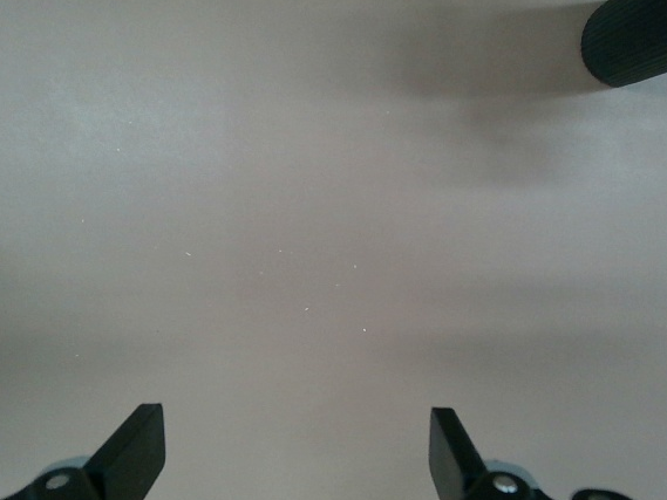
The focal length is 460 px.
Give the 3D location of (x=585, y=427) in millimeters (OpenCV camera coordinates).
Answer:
(327, 231, 583)

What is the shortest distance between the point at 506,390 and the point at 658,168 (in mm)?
323

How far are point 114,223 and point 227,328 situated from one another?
0.610 feet

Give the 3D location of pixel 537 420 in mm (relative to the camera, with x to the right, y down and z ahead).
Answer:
(263, 221, 581)

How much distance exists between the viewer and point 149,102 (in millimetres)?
518

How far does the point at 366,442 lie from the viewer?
23.02 inches

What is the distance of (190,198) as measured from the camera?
535 mm

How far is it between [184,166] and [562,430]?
22.77 inches

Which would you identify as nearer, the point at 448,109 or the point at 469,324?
the point at 448,109

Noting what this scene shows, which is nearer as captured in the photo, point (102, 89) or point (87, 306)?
point (102, 89)

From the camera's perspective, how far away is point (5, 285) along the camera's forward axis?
0.55 metres

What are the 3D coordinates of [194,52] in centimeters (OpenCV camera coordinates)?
(-15.8, -22.4, 51.0)

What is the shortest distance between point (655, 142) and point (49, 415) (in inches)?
32.25

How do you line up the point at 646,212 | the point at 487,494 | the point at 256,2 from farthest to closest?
1. the point at 646,212
2. the point at 256,2
3. the point at 487,494

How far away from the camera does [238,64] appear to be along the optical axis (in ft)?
1.68

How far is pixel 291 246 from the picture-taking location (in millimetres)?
544

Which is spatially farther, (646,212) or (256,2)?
(646,212)

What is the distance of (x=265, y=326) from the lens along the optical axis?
22.02 inches

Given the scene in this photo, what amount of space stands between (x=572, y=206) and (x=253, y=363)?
1.418 feet

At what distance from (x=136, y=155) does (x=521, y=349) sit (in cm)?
52.3

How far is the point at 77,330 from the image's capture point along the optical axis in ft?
1.83

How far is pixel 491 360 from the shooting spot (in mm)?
568

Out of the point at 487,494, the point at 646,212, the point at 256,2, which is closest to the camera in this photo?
the point at 487,494
